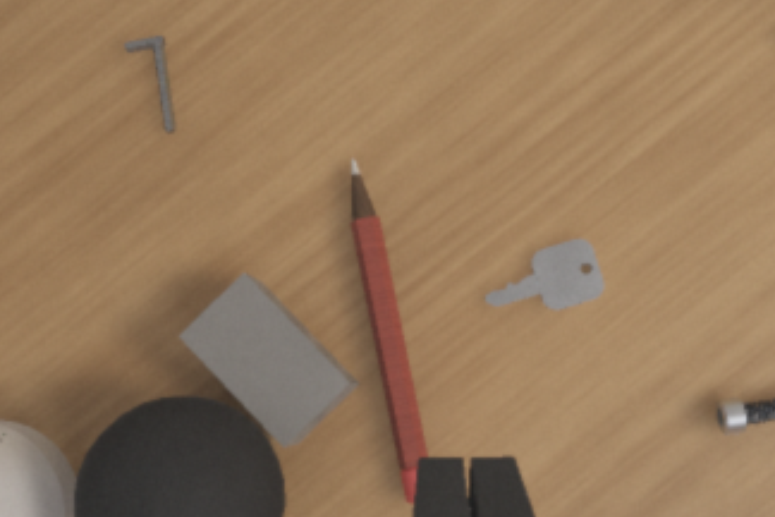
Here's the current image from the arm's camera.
1. Camera distance of the bolt at pixel [773, 410]?
12.8 inches
2. From the wrist camera view, is the pencil at pixel [388, 333] on the gripper's left side?
Yes
3. How far in front of the end effector tip, along its axis, is the hex key at pixel [161, 75]?
10.0 inches
